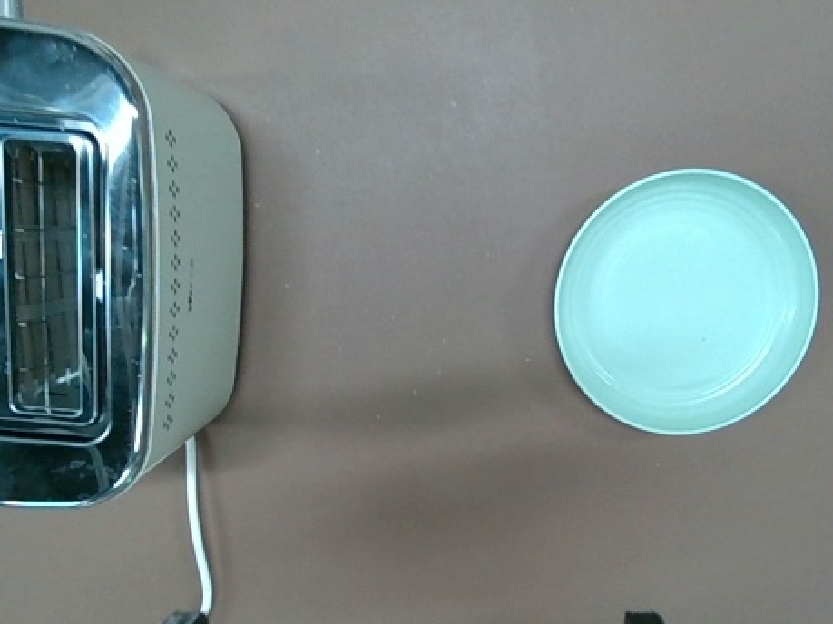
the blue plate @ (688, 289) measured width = 19.8 cm
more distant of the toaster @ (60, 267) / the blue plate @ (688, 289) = the blue plate
